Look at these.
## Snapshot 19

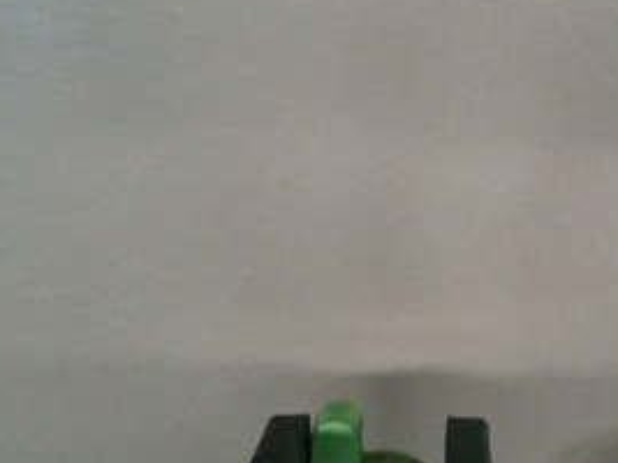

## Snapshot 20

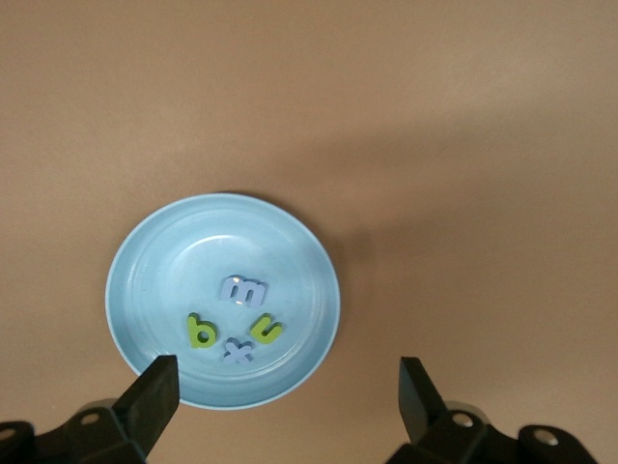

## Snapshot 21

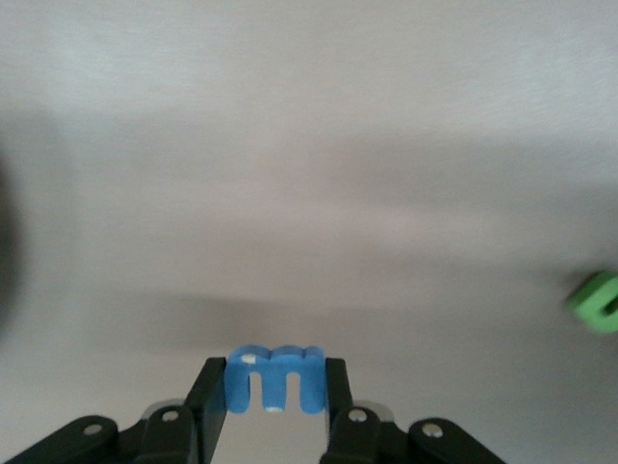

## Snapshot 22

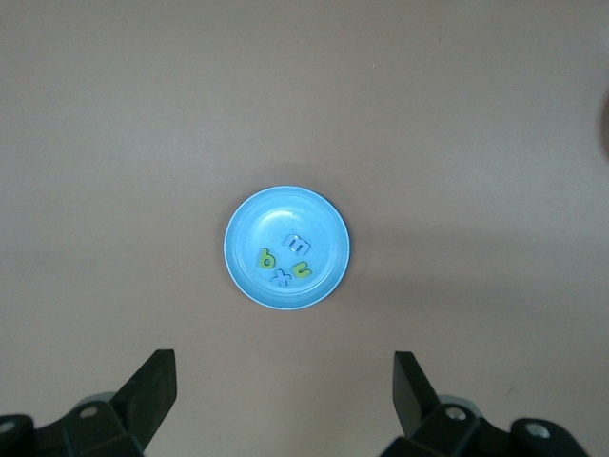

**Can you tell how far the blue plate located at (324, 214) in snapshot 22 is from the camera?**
596 mm

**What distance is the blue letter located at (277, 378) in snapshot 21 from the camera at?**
146 mm

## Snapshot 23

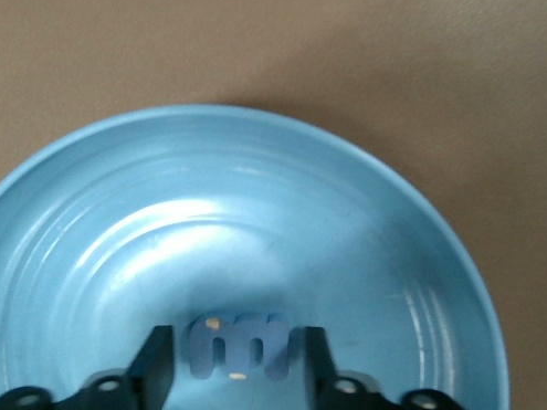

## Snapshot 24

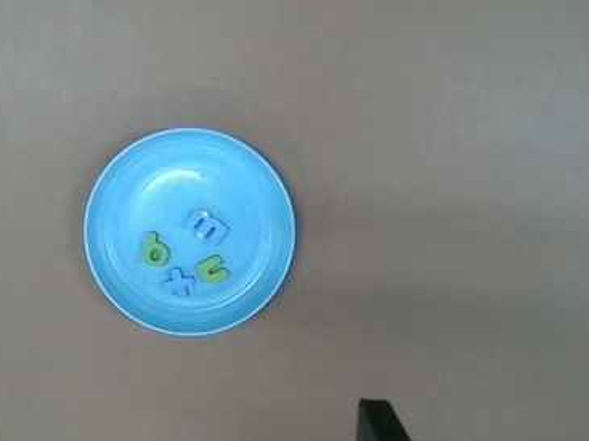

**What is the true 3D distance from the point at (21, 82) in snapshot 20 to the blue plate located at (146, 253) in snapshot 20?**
165 mm

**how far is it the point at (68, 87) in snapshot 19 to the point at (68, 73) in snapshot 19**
3 mm

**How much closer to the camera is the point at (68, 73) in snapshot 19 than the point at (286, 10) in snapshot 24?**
415 mm

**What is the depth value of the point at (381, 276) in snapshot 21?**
205 mm

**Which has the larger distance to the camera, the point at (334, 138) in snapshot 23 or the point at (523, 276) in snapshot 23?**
The point at (523, 276) in snapshot 23

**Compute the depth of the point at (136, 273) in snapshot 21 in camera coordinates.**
208 mm

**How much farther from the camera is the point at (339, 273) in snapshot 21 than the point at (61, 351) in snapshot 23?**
37 mm

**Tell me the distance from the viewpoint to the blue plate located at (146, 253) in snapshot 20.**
322 mm

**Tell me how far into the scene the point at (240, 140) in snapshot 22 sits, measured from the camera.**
592 mm

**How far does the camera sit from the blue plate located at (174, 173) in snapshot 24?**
593 mm

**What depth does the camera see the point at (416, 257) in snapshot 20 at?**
353 mm

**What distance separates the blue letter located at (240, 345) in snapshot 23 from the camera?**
157 mm

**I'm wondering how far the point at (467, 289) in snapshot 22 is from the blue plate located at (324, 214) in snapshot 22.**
276 mm

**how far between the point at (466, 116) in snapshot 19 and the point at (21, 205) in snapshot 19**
88 mm

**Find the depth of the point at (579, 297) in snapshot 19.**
170 mm

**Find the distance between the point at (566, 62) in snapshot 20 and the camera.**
326 mm

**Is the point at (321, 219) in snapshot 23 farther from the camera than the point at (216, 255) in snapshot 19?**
No

